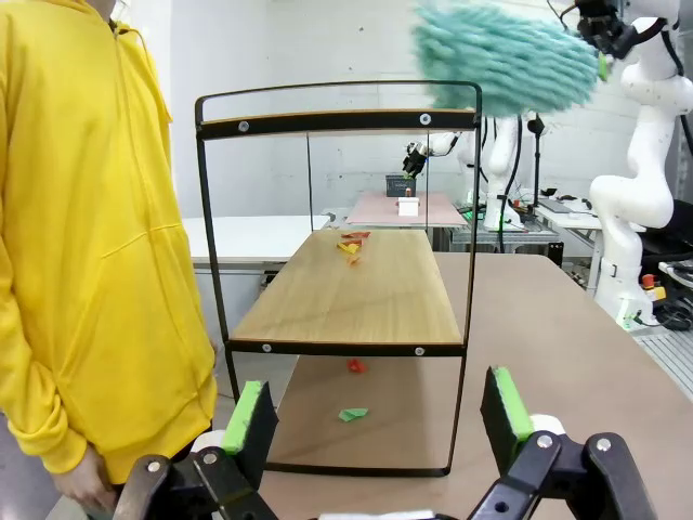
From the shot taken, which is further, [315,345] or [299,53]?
[299,53]

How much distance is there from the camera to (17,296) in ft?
0.970

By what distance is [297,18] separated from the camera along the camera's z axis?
2917 mm

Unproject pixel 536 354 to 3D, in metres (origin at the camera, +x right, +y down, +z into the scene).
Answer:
(0.288, 0.118, 0.566)

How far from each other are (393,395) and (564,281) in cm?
60.8

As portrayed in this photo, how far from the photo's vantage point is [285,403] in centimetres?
48.9

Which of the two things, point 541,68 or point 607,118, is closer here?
point 541,68

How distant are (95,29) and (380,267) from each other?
1.551ft

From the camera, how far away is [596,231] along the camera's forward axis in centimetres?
190.0

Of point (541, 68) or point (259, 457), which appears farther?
point (541, 68)

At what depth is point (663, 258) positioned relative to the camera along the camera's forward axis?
1105 mm

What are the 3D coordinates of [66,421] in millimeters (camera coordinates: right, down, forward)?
(-319, 157, 329)

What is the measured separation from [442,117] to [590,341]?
21.09 inches

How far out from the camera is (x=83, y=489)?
0.326 metres

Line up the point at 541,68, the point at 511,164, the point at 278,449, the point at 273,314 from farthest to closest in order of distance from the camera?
the point at 511,164 > the point at 278,449 > the point at 273,314 > the point at 541,68

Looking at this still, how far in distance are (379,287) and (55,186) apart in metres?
0.362

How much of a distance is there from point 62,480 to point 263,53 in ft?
10.957

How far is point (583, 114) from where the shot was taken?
2956mm

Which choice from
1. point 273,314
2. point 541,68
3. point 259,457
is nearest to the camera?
point 259,457

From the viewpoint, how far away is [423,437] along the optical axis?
1.378ft

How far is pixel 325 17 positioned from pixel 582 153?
2.626 m

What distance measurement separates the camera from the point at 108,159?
1.226ft

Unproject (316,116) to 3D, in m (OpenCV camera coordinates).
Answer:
(-0.026, -0.114, 0.255)
